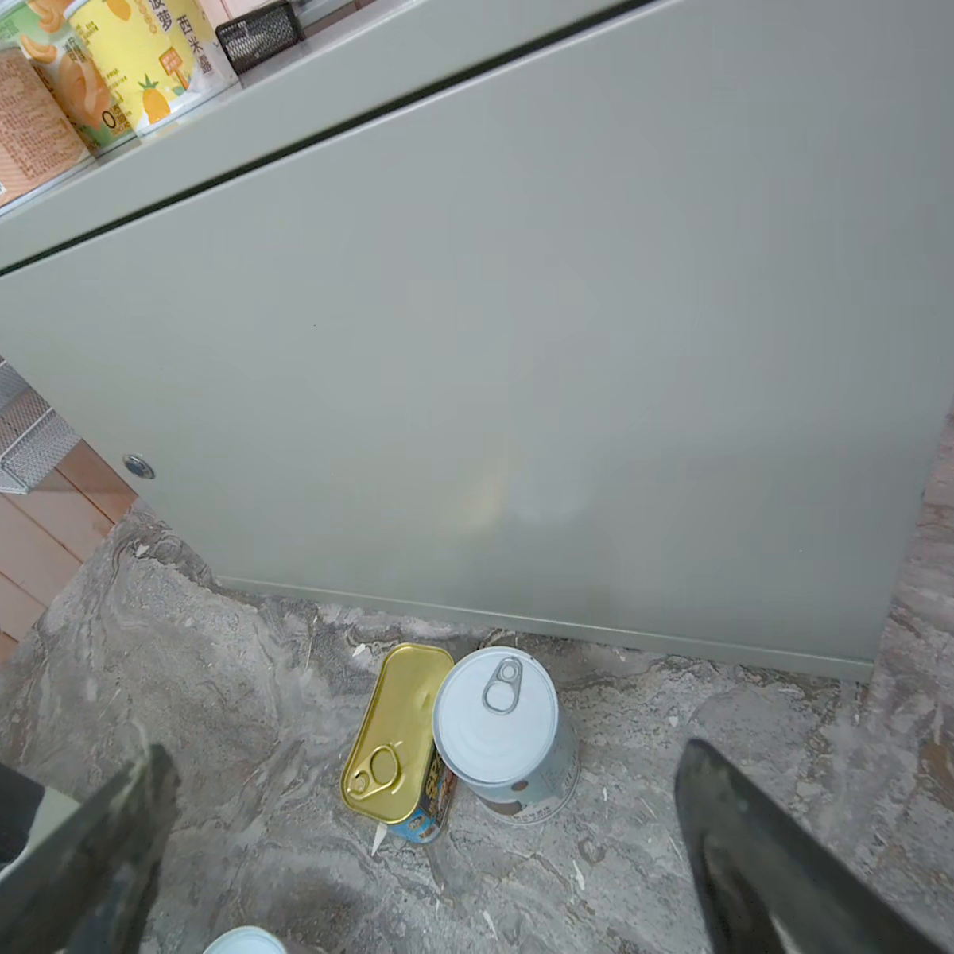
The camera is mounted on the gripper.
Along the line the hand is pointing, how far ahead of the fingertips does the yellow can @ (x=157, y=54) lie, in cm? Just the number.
31.3
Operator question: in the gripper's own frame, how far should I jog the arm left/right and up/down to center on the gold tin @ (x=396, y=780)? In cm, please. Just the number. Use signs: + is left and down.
1.1, 20.9
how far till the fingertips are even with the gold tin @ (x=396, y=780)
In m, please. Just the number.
0.142
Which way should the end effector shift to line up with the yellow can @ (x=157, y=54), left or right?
left
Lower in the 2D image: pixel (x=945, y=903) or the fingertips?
pixel (x=945, y=903)
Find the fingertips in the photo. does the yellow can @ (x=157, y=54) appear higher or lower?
higher
